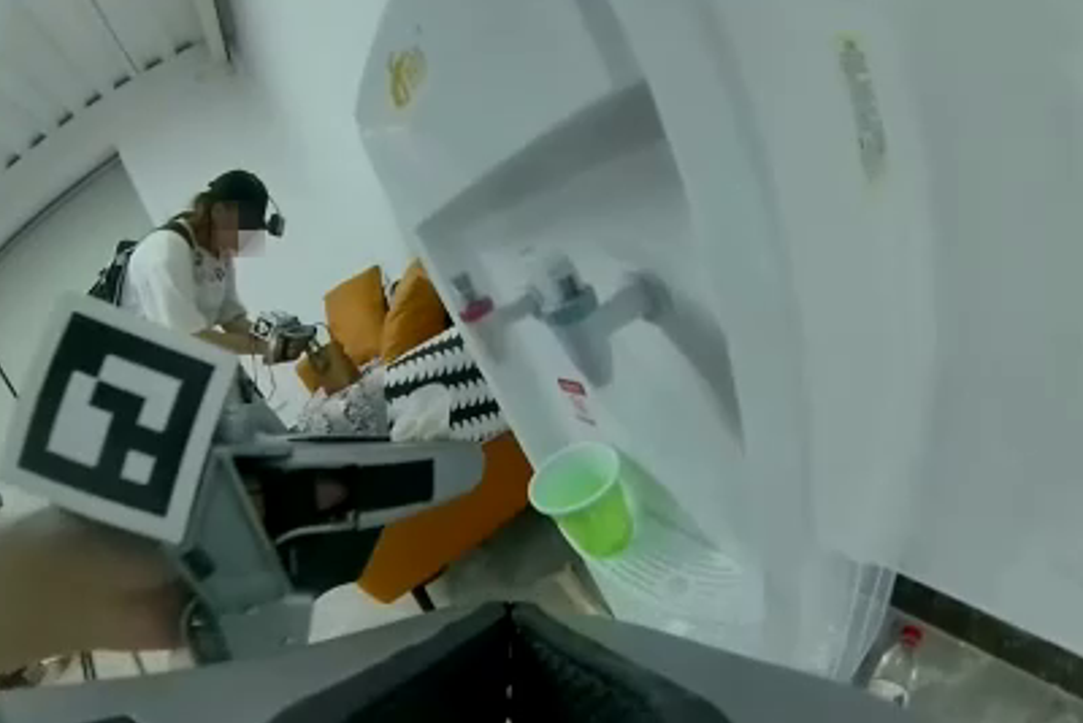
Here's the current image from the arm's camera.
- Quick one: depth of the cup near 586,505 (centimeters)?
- Maybe 29.2 centimeters.
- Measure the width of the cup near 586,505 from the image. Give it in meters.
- 0.066 meters
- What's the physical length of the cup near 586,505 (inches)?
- Approximately 3.8 inches.
